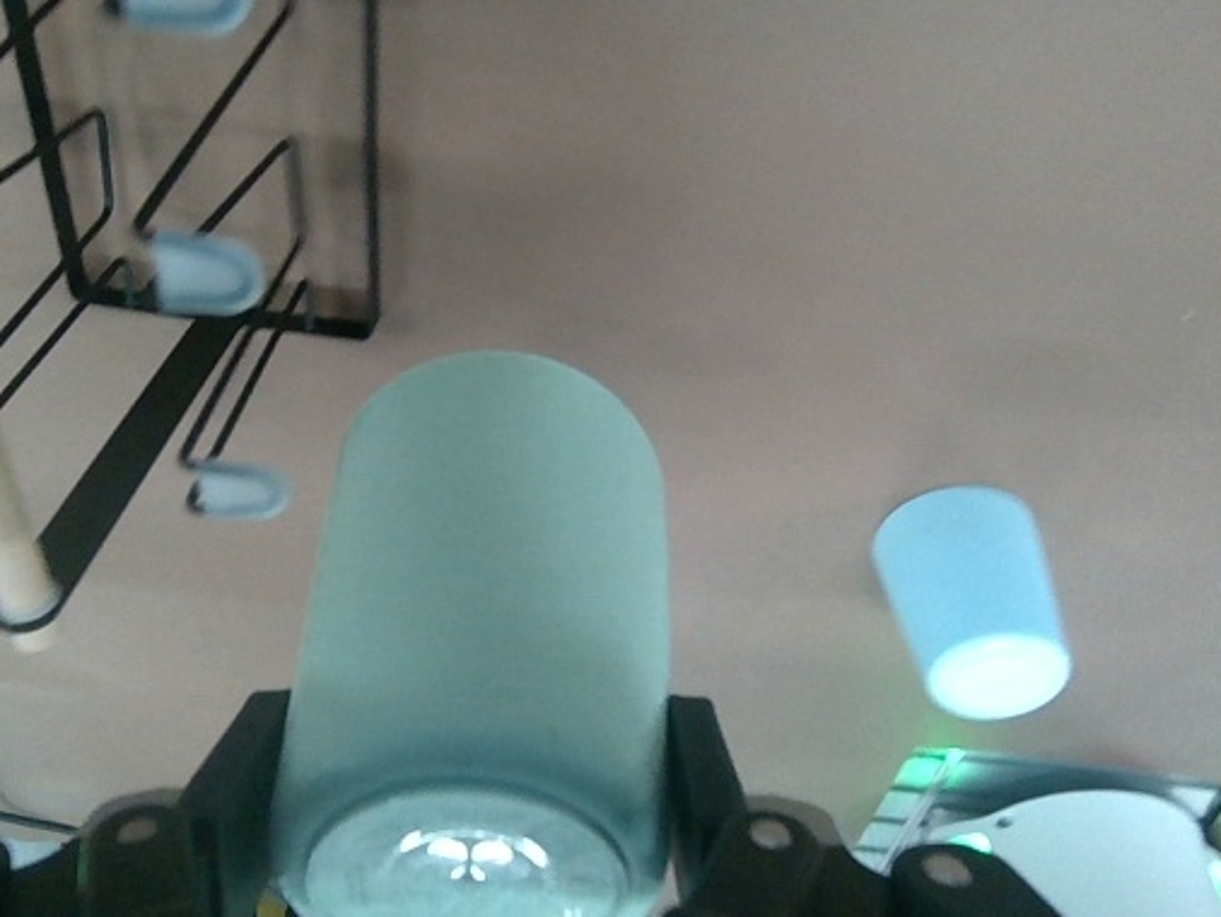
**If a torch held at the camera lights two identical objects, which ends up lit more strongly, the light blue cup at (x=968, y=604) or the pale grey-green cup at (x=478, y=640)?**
The pale grey-green cup

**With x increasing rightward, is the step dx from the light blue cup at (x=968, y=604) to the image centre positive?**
No

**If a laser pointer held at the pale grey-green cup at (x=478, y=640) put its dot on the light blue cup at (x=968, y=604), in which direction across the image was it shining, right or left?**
Right

